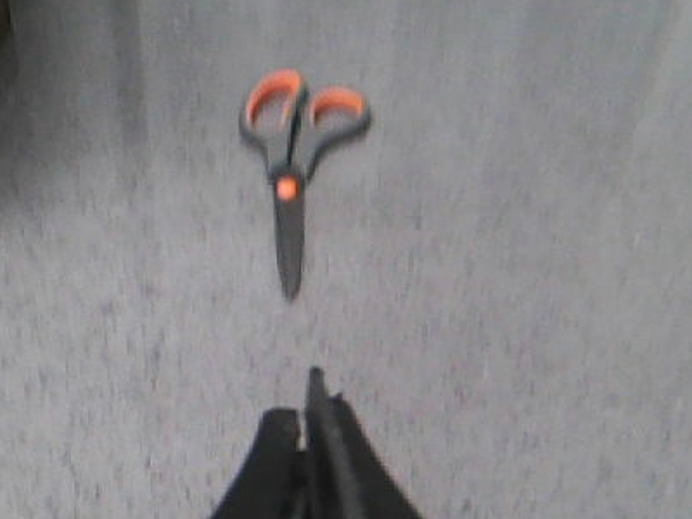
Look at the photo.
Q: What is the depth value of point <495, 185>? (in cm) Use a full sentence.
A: Point <495, 185> is at a depth of 48.6 cm.
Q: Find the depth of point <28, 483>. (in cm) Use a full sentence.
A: Point <28, 483> has a depth from the camera of 31.2 cm.
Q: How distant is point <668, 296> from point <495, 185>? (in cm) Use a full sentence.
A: Point <668, 296> lies at a distance from point <495, 185> of about 11.0 cm.
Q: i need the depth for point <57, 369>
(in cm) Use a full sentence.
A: Point <57, 369> is at a depth of 35.2 cm.
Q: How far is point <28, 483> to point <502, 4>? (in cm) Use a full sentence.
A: Between point <28, 483> and point <502, 4>, the distance is 52.1 cm.
